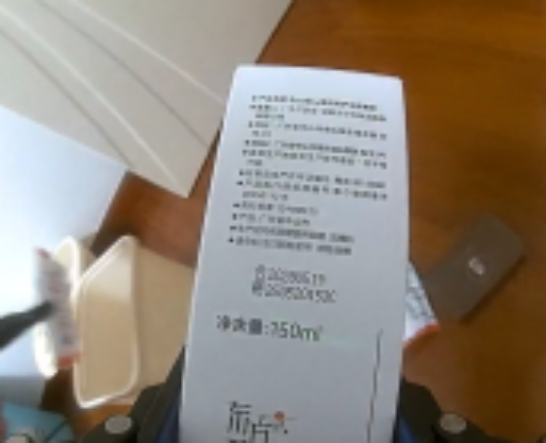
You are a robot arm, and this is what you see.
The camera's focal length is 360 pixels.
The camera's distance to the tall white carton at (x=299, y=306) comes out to 3.3 inches.
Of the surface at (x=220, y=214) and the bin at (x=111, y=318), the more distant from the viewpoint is the bin at (x=111, y=318).
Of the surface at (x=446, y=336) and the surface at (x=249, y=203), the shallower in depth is the surface at (x=249, y=203).
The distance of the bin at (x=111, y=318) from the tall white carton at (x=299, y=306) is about 24.3 inches.
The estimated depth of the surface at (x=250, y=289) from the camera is 3.5 inches.
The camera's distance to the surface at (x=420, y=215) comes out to 20.0 inches.
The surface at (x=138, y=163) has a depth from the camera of 30.8 inches.
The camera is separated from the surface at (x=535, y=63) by 17.7 inches.
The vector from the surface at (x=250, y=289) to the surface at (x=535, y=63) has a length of 25.5 inches.
